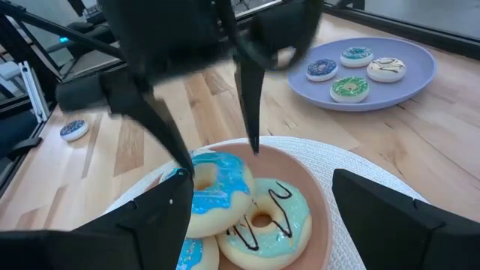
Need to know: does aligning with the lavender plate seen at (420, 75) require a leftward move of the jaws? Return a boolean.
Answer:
false
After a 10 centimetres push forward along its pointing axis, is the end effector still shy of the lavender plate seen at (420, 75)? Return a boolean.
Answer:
true
